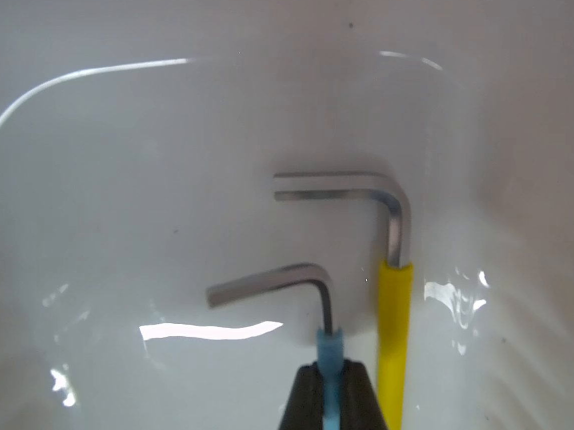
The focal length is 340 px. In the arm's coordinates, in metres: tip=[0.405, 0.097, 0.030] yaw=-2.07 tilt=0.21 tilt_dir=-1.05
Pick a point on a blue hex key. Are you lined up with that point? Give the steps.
Blue hex key: pixel (330, 342)
Spot straight below the gripper: (326, 393)
Offset right in the picture ≈ 0.000 m
Offset up in the picture ≈ 0.016 m
Picture right, in the arm's axes = (cos(yaw), sin(yaw)) = (cos(-2.07), sin(-2.07)) = (-0.479, -0.878)
Picture up, in the arm's axes = (-sin(yaw), cos(yaw)) = (0.878, -0.479)
Move = offset right * picture right + offset up * picture up = 0.000 * (-0.479, -0.878) + 0.016 * (0.878, -0.479) = (0.014, -0.008) m
Target = tip + move = (0.405, 0.097) + (0.014, -0.008) = (0.419, 0.089) m
Distance to move = sqrt(0.014^2 + (-0.008)^2) = 0.016 m
Lined up (within 0.02 m)? 0.016 < 0.02, so yes
